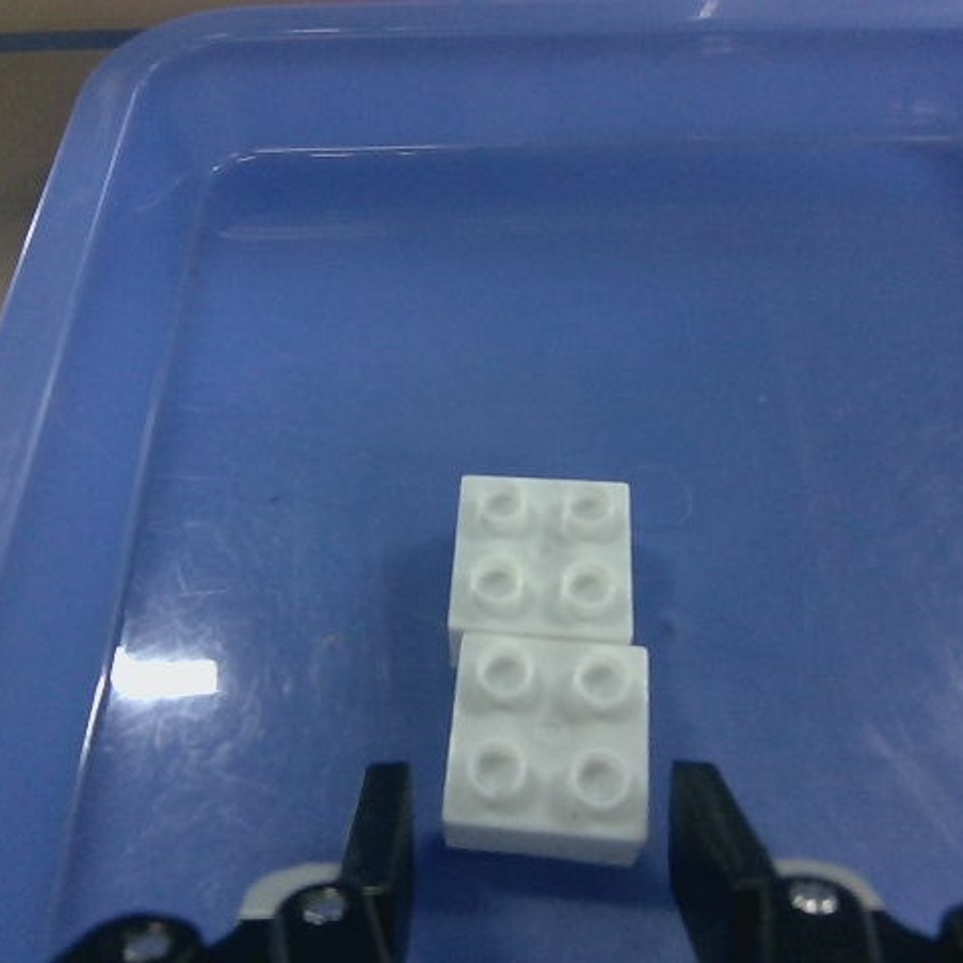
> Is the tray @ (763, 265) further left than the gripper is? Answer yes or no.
no
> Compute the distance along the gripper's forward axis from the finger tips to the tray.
81 mm
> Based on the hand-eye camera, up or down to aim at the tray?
up
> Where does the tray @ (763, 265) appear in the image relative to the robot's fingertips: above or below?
above
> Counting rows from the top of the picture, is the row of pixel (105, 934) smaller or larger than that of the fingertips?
larger
